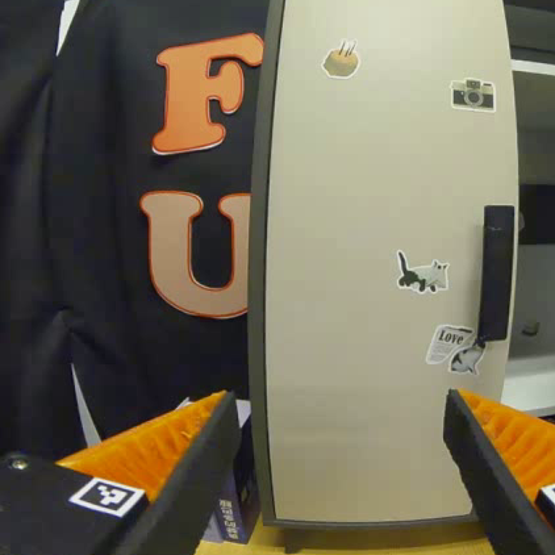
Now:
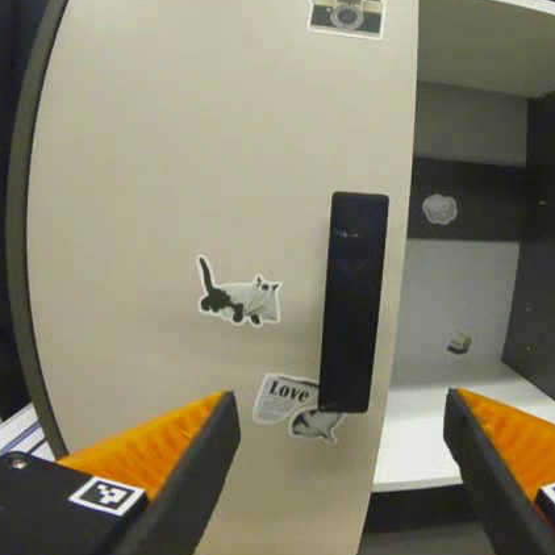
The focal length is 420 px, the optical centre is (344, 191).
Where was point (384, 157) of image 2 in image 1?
[503, 197]
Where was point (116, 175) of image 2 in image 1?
[339, 203]
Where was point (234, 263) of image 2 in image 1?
[421, 255]
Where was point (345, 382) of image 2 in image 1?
[495, 321]
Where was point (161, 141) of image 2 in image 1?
[369, 180]
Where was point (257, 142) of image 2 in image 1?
[431, 179]
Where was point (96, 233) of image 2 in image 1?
[325, 242]
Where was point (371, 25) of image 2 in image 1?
[488, 103]
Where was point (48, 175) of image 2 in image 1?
[282, 204]
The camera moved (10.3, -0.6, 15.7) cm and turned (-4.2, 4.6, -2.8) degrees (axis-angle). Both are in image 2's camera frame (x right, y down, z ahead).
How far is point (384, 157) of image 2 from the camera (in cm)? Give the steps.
Match in image 1: (503, 197)
Lens distortion: too large to triangulate
Depth ≈ 24.6 cm
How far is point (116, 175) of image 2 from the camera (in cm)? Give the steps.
Match in image 1: (339, 203)
Lens distortion: too large to triangulate
Depth ≈ 23.0 cm
